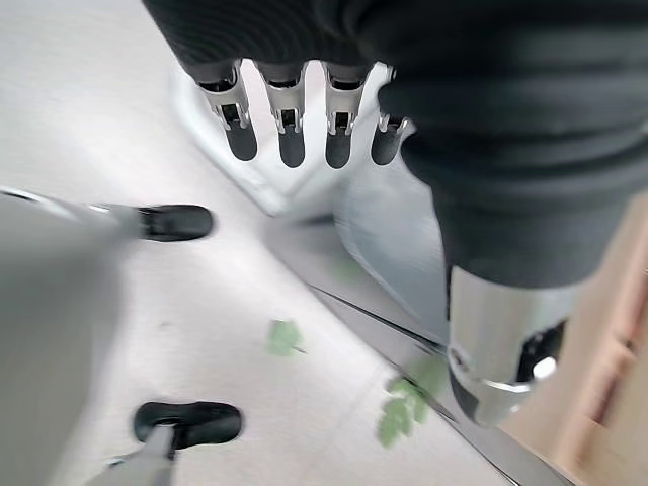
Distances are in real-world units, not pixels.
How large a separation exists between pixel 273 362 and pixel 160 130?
0.503 metres

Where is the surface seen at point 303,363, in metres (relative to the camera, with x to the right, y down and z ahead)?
(-0.058, 0.214, 0.659)

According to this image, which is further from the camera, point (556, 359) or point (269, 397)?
point (269, 397)

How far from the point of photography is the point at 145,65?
0.600 metres

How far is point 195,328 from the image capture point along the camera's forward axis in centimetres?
61.5

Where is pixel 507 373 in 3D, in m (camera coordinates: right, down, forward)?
(0.046, 0.029, 0.083)

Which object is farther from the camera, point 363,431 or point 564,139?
point 363,431

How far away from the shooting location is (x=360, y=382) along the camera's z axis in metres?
0.685

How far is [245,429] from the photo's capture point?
624 millimetres

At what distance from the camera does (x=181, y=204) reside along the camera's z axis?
59.6 cm

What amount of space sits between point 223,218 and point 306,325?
276 mm

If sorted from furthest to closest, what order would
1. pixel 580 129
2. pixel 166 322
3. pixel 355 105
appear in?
pixel 166 322, pixel 355 105, pixel 580 129

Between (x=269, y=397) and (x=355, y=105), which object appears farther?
(x=269, y=397)

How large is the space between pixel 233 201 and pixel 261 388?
377 mm

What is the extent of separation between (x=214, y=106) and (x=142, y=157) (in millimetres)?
566

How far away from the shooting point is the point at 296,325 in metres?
0.659

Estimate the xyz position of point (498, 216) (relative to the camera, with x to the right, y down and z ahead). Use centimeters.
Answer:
(3.2, -0.9, 6.1)

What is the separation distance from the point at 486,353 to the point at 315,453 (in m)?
0.682

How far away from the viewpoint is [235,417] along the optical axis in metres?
0.609

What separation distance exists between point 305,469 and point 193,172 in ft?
2.076

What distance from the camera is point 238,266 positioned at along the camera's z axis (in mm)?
635

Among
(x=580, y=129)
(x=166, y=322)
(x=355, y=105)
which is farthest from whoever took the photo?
(x=166, y=322)

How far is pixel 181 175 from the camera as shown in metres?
0.613
